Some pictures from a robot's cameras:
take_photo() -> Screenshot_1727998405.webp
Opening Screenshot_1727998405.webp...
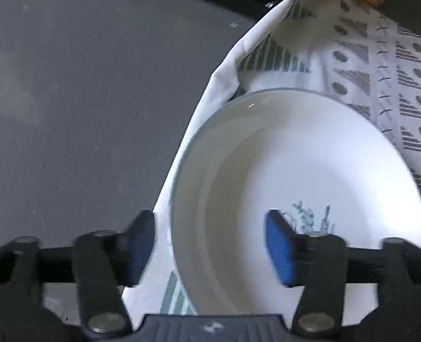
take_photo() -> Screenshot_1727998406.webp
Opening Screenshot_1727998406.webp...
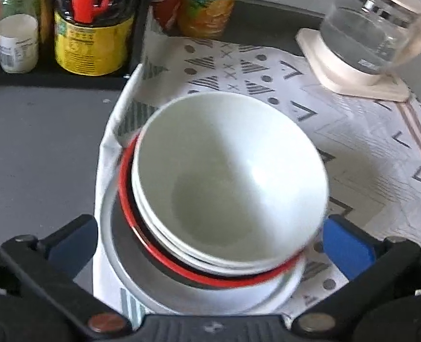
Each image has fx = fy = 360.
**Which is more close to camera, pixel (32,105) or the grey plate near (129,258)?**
The grey plate near (129,258).

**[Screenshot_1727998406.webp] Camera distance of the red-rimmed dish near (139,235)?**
About 24.3 cm.

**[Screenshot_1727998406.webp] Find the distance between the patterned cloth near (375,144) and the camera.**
About 52.7 cm.

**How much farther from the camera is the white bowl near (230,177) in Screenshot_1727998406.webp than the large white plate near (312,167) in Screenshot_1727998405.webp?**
5.8 cm.

